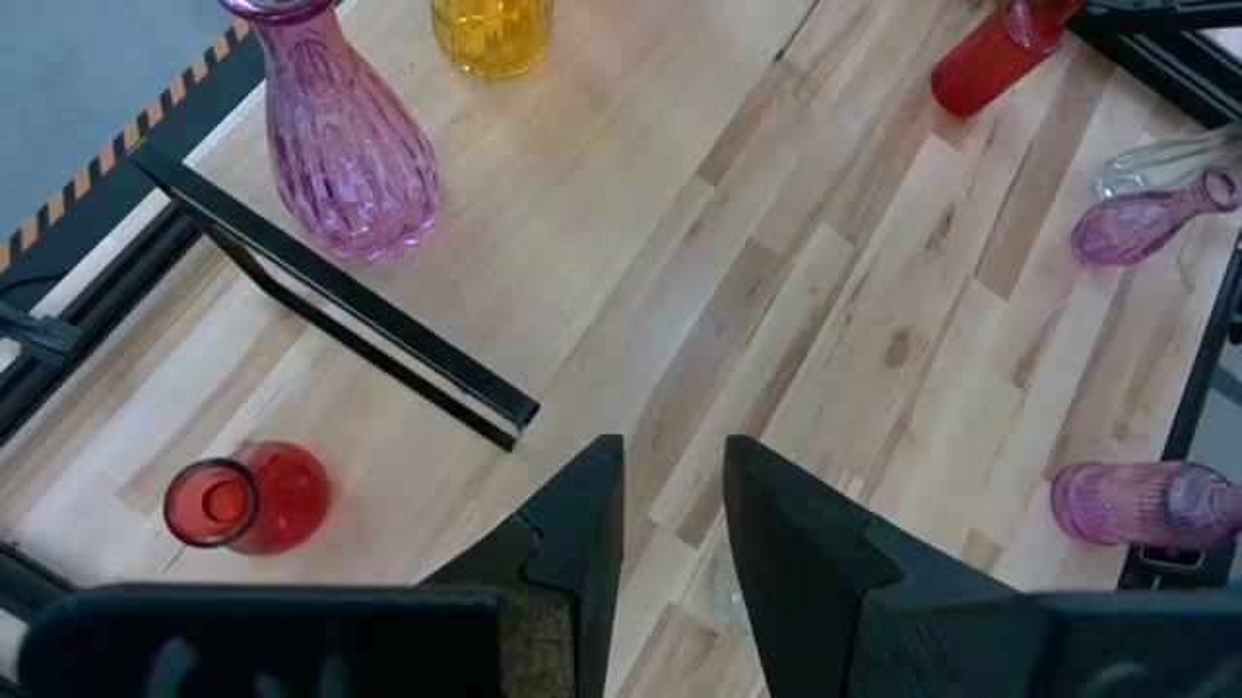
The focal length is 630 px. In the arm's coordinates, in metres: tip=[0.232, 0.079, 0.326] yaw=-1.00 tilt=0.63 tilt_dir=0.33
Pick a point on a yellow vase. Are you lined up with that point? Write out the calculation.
Yellow vase: pixel (493, 31)
Spot straight below the gripper: (557, 505)
Error right in the picture ≈ -0.049 m
Error up in the picture ≈ 0.218 m
Picture right, in the arm's axes = (cos(yaw), sin(yaw)) = (cos(-1.00), sin(-1.00)) = (0.540, -0.841)
Picture up, in the arm's axes = (-sin(yaw), cos(yaw)) = (0.841, 0.540)
Move = error right · picture right + error up · picture up = -0.049 · (0.540, -0.841) + 0.218 · (0.841, 0.540) = (0.157, 0.159) m
Goal = tip + move = (0.232, 0.079) + (0.157, 0.159) = (0.389, 0.238) m
Length of the move = √(0.157² + 0.159²) = 0.223 m
Lined up (within 0.02 m)? 0.223 ≥ 0.02, so no
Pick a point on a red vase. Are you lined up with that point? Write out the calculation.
Red vase: pixel (247, 497)
Spot straight below the gripper: (557, 505)
Error right in the picture ≈ -0.161 m
Error up in the picture ≈ 0.000 m
Picture right, in the arm's axes = (cos(yaw), sin(yaw)) = (cos(-1.00), sin(-1.00)) = (0.540, -0.841)
Picture up, in the arm's axes = (-sin(yaw), cos(yaw)) = (0.841, 0.540)
Move = error right · picture right + error up · picture up = -0.161 · (0.540, -0.841) + 0.000 · (0.841, 0.540) = (-0.087, 0.135) m
Goal = tip + move = (0.232, 0.079) + (-0.087, 0.135) = (0.145, 0.214) m
Length of the move = √((-0.087)² + 0.135²) = 0.161 m
Lined up (within 0.02 m)? 0.161 ≥ 0.02, so no
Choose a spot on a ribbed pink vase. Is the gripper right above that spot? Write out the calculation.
Ribbed pink vase: pixel (346, 142)
Spot straight below the gripper: (557, 505)
Error right in the picture ≈ -0.097 m
Error up in the picture ≈ 0.126 m
Picture right, in the arm's axes = (cos(yaw), sin(yaw)) = (cos(-1.00), sin(-1.00)) = (0.540, -0.841)
Picture up, in the arm's axes = (-sin(yaw), cos(yaw)) = (0.841, 0.540)
Move = error right · picture right + error up · picture up = -0.097 · (0.540, -0.841) + 0.126 · (0.841, 0.540) = (0.054, 0.150) m
Goal = tip + move = (0.232, 0.079) + (0.054, 0.150) = (0.286, 0.229) m
Length of the move = √(0.054² + 0.150²) = 0.159 m
Lined up (within 0.02 m)? 0.159 ≥ 0.02, so no
